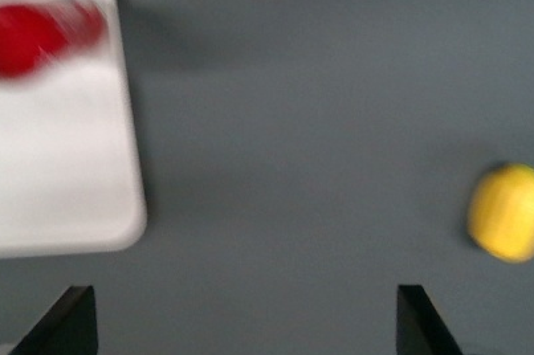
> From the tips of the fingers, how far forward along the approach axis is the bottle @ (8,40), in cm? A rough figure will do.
approximately 12 cm
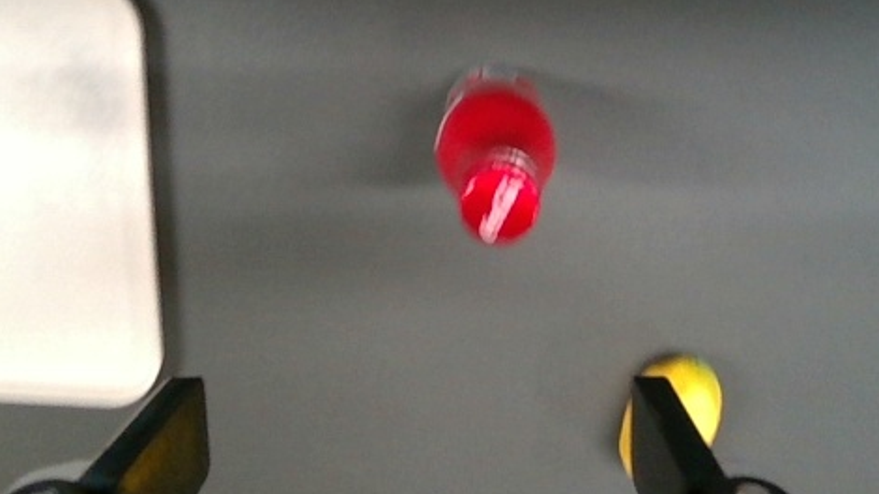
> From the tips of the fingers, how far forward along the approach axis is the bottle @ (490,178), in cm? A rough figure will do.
approximately 8 cm
